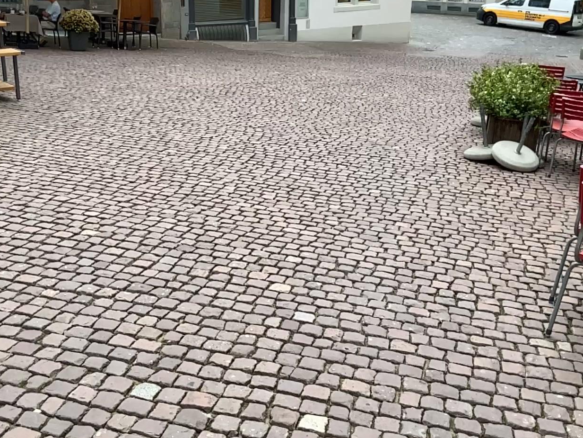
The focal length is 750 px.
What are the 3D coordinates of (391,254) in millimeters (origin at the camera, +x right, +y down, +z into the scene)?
(558, 197, 4295)

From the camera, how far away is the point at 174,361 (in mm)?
2948

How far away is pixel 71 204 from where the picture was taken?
468 centimetres

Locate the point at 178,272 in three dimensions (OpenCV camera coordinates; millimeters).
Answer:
(-573, 268, 3805)

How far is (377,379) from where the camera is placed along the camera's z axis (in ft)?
9.70

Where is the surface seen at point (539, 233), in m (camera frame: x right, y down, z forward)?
(1.59, 0.09, 4.94)

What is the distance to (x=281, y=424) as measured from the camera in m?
2.60

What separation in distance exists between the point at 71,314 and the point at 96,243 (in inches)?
35.0

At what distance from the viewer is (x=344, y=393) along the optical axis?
9.30ft

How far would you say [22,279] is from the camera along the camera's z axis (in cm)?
354

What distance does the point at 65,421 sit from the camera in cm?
250

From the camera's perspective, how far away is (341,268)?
13.2 feet

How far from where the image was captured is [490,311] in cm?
366
